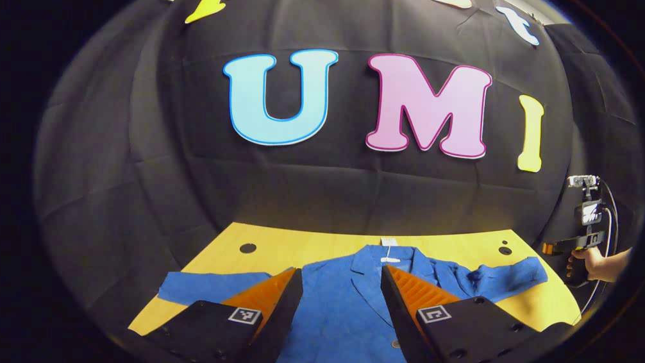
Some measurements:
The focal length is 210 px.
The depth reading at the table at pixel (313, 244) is 590 millimetres.
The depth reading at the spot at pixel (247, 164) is 608 millimetres.
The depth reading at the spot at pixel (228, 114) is 550 millimetres.
